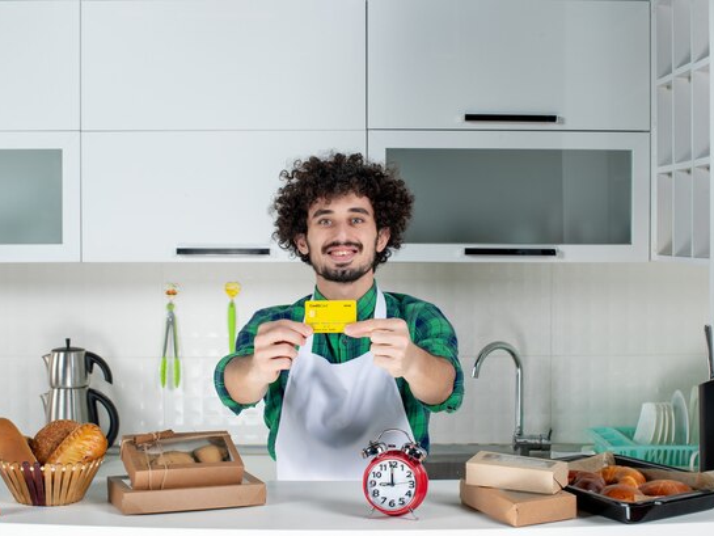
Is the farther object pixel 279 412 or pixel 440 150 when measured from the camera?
pixel 440 150

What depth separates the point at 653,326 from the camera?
3.18m

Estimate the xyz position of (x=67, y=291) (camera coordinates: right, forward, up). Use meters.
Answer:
(-0.88, 3.15, -0.07)

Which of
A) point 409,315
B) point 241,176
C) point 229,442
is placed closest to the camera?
point 229,442

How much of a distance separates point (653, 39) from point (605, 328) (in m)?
0.89

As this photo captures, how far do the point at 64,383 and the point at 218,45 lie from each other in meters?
1.05

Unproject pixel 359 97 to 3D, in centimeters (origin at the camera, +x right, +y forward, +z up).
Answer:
(1, 275, 45)

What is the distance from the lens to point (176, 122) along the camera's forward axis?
2750 millimetres

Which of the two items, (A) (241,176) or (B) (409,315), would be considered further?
(A) (241,176)

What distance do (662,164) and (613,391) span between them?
0.77 metres

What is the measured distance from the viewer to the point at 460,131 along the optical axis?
278cm

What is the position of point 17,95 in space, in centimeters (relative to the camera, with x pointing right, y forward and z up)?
(-91, 275, 46)

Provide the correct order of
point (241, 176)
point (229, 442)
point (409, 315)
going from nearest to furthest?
1. point (229, 442)
2. point (409, 315)
3. point (241, 176)

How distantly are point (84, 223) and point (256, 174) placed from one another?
0.48m

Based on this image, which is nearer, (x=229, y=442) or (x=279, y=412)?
(x=229, y=442)

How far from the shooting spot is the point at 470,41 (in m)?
2.77

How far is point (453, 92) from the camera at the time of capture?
2762mm

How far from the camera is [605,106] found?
2796 mm

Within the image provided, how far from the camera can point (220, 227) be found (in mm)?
2753

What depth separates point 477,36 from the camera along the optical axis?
2.77 meters

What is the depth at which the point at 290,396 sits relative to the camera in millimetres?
2318

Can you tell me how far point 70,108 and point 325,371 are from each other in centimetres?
105

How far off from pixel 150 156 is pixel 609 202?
1257 millimetres
